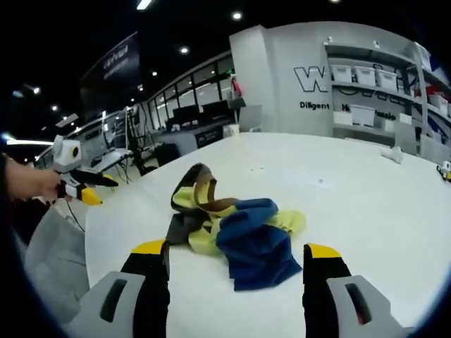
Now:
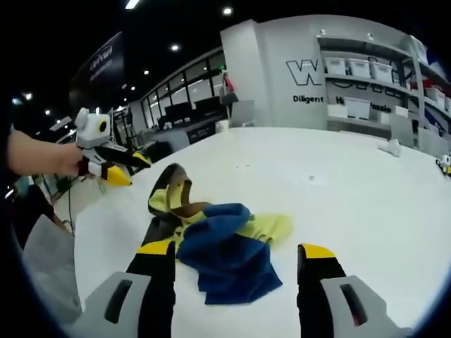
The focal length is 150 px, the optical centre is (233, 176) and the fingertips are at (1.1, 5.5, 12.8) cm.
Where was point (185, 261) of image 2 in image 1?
[222, 248]
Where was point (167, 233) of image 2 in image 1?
[194, 228]
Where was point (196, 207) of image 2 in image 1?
[225, 202]
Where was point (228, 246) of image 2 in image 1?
[258, 234]
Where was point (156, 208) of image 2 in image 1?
[180, 205]
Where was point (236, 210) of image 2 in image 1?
[265, 204]
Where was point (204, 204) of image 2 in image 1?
[232, 199]
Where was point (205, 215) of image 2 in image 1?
[236, 209]
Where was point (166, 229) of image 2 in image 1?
[193, 224]
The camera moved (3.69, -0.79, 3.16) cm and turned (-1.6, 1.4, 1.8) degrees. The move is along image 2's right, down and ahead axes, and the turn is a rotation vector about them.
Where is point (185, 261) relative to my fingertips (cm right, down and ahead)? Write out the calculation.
Same point in image 1: (222, 248)
Lens distortion: too large to triangulate
Depth ≈ 13.4 cm
Right of the camera ≈ -5.1 cm
Down from the camera ≈ 9.0 cm
Offset = (right, down, depth) - fingertips = (-5.1, 9.0, 13.4) - (1.1, 5.5, 12.8) = (-6.2, 3.5, 0.6) cm
Would closing now pinch that exact spot? no
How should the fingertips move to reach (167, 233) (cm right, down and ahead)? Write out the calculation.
Same point in image 1: (194, 228)
Lens distortion: too large to triangulate
Depth ≈ 21.6 cm
Right of the camera ≈ -10.9 cm
Down from the camera ≈ 9.4 cm
Offset = (right, down, depth) - fingertips = (-10.9, 9.4, 21.6) - (1.1, 5.5, 12.8) = (-12.0, 3.9, 8.8) cm
Would closing now pinch that exact spot? no
